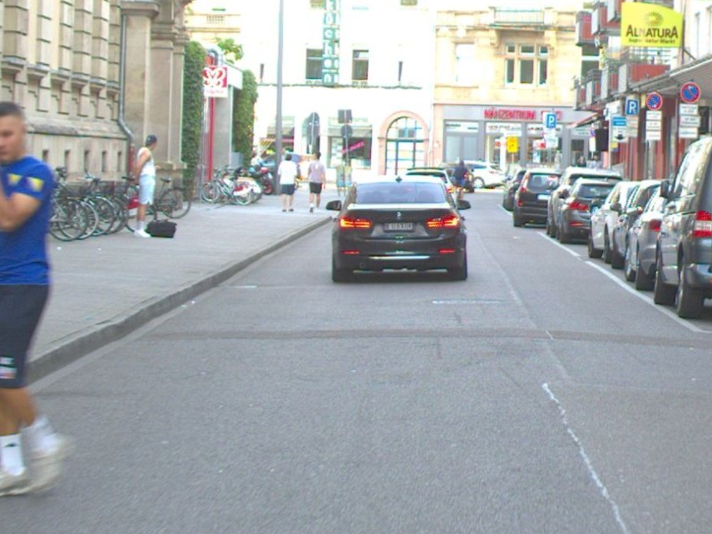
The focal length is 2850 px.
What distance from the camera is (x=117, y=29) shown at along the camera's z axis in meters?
64.5

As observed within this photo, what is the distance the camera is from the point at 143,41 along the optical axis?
231ft

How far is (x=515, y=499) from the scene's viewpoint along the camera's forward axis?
12938 mm

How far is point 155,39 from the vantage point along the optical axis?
71.1 m

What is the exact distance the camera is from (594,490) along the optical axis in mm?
13177

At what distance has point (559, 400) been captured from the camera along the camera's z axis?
18.0 meters

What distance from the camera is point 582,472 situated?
14.0 m

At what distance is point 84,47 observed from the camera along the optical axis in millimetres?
59911

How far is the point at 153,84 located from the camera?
71.1 metres
